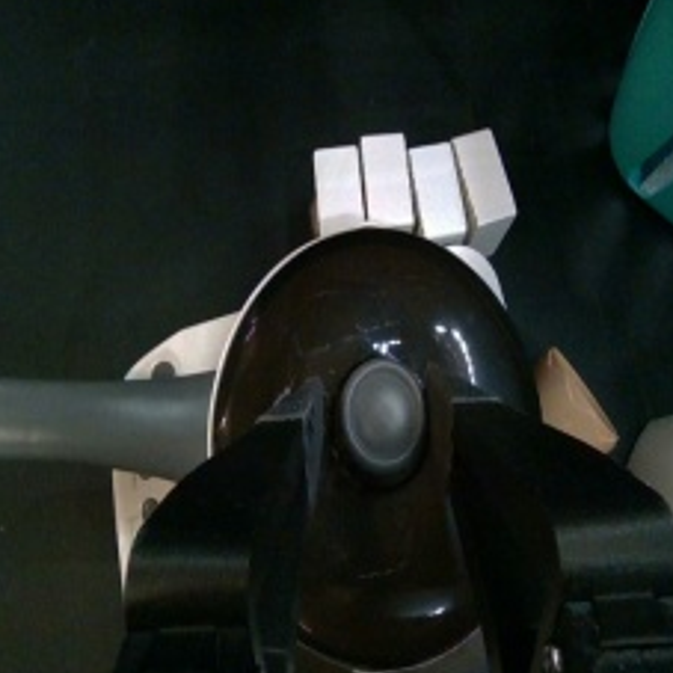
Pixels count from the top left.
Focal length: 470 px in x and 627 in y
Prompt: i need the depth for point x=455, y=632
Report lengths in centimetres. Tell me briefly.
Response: Point x=455, y=632 has a depth from the camera of 13.2 cm.

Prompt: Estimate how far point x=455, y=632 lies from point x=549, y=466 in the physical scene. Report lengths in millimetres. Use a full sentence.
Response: Measured in 3D, the distance from point x=549, y=466 to point x=455, y=632 is 67 mm.

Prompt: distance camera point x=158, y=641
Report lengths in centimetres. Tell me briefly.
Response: The z-distance from the camera to point x=158, y=641 is 7.0 cm.

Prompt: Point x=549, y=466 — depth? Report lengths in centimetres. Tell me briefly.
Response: From the lens, point x=549, y=466 is about 8.4 cm away.

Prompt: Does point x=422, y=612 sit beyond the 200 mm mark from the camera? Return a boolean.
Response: False

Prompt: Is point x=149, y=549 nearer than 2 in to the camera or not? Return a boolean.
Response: False

